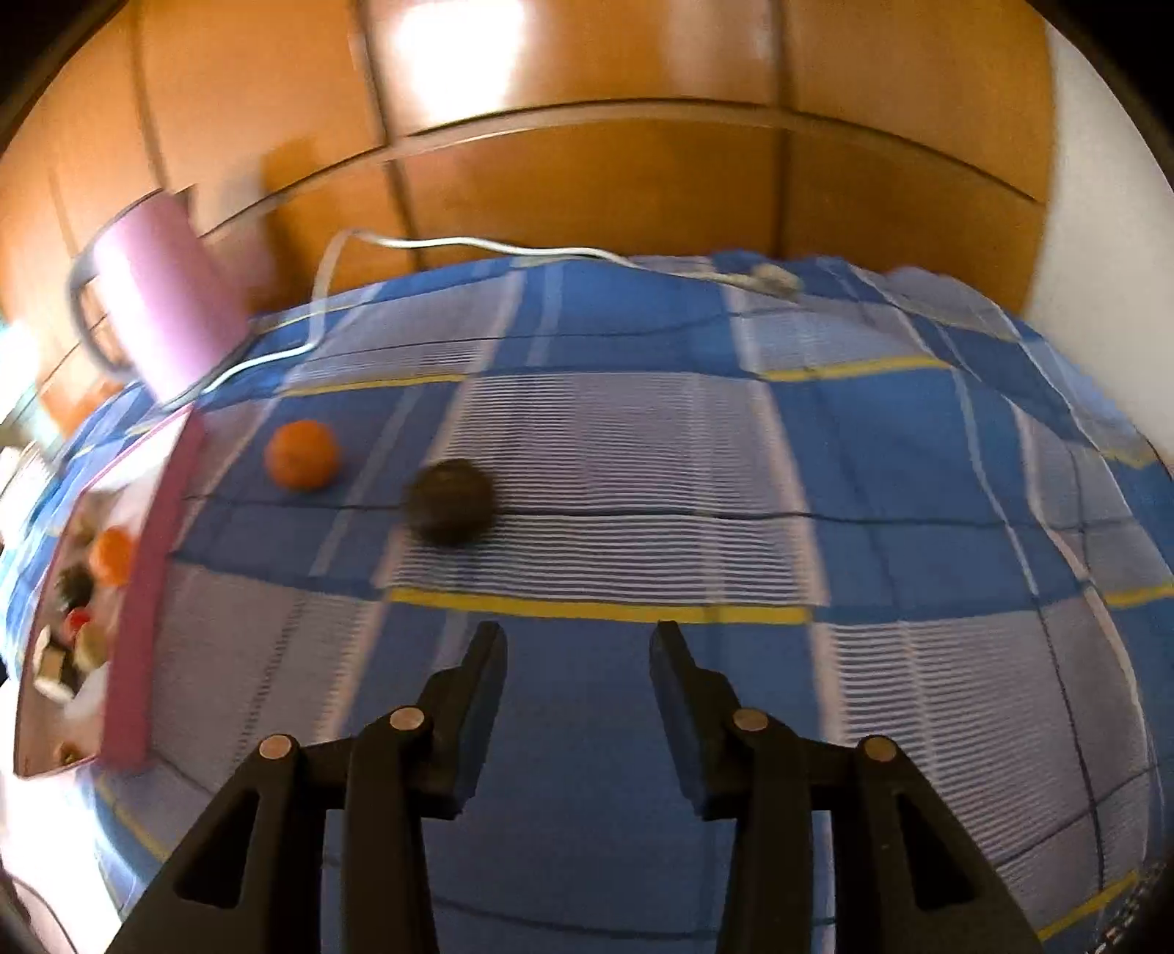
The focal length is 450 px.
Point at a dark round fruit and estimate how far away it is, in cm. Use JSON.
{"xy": [450, 501], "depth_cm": 17.7}
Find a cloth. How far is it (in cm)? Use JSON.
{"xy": [886, 514], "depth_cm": 17.3}
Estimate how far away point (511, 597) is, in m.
0.168
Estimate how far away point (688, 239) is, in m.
0.389
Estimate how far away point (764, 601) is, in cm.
15.4
